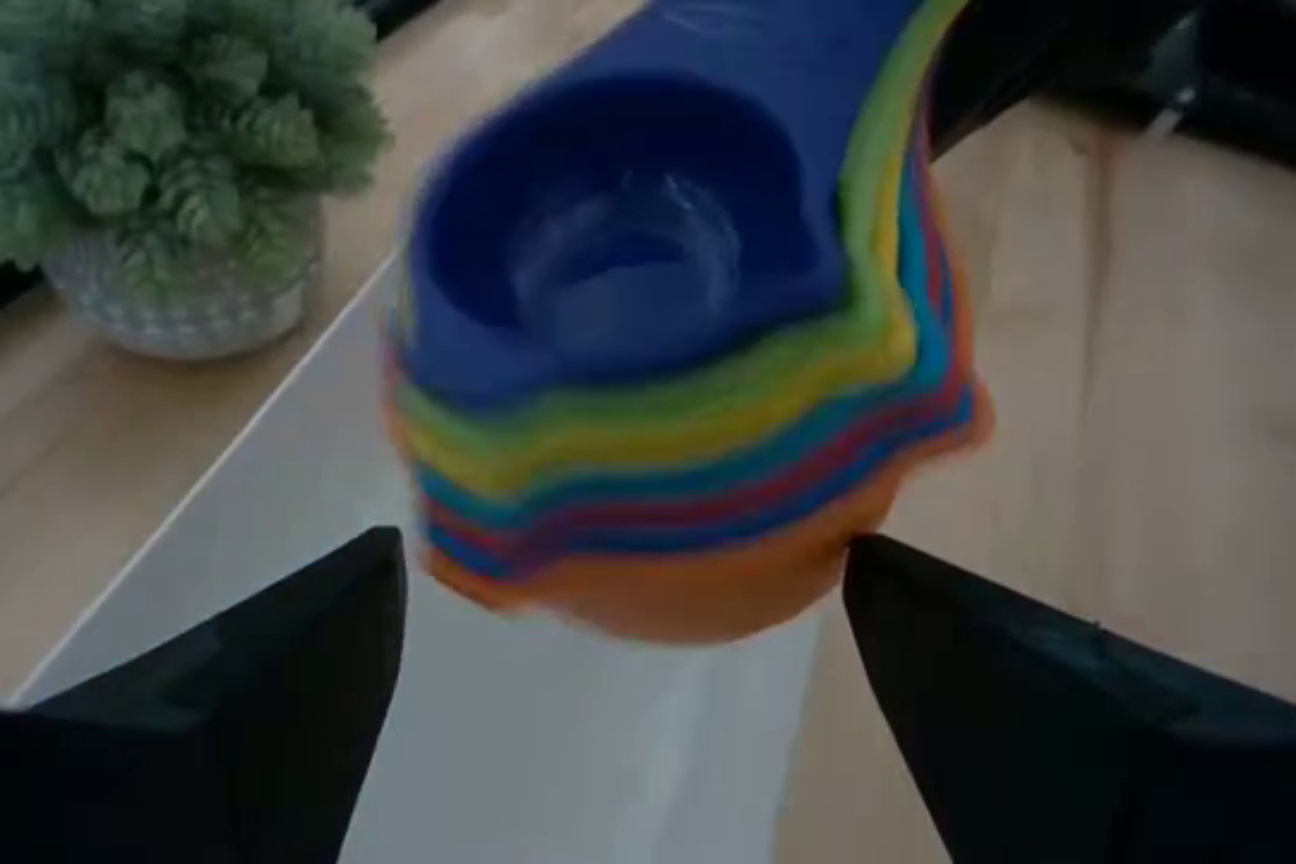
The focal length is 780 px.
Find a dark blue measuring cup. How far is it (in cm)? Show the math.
Position in the image: (625, 241)
Edge pixels: (421, 205), (834, 205)
Apparent size = 834 - 421 = 413 px
Physical size ~ 4.6 cm
Distance = focal length * physical size / apparent size = 780 * 4.6 / 413 = 8.7 cm
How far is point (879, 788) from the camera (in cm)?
20.7
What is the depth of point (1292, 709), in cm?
6.3
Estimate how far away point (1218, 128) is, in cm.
45.1
